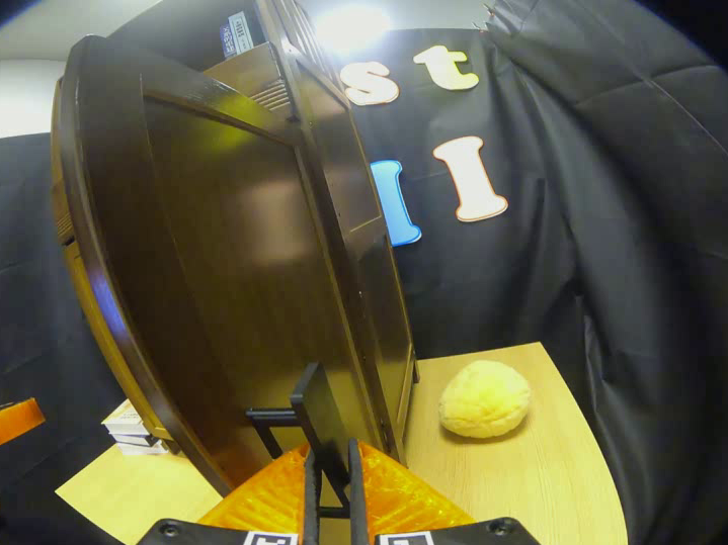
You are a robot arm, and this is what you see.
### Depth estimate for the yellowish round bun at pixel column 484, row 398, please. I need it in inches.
Approx. 19.3 inches.

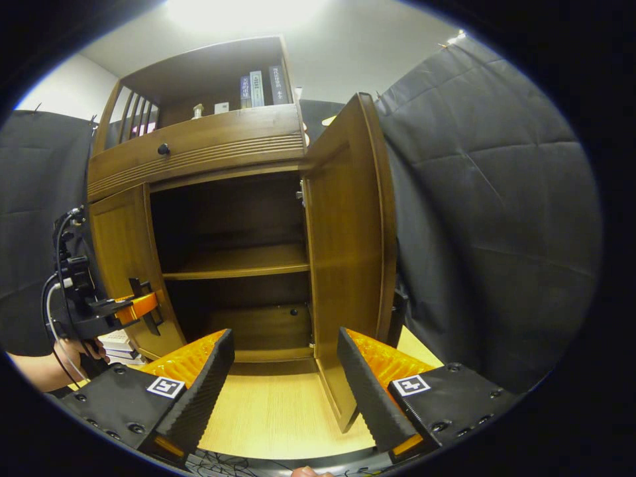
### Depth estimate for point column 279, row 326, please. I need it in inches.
Approx. 27.1 inches.

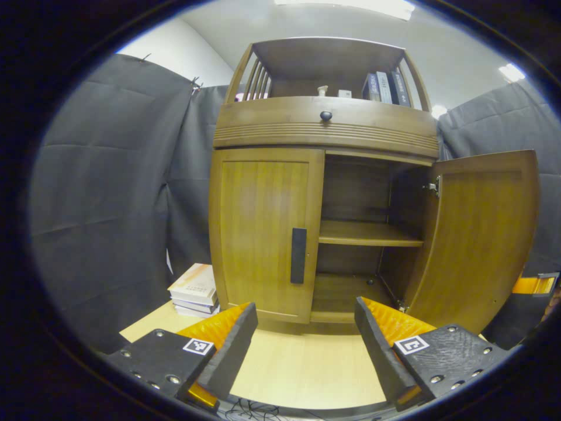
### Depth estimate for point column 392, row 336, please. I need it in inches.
Approx. 2.5 inches.

